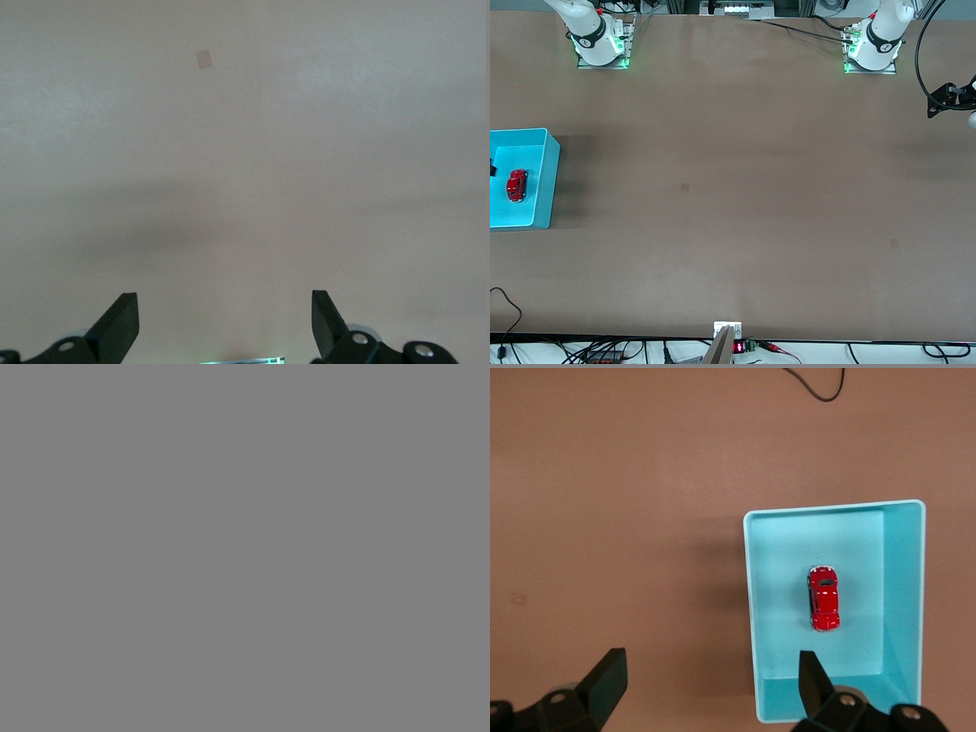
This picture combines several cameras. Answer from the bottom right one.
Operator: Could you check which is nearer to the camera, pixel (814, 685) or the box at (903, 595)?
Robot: Pixel (814, 685).
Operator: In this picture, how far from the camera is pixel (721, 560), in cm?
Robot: 50.7 centimetres.
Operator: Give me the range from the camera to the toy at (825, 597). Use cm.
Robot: 46.8 centimetres.
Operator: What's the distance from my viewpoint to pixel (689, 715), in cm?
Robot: 55.1 centimetres.
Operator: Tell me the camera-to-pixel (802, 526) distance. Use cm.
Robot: 49.2 centimetres.
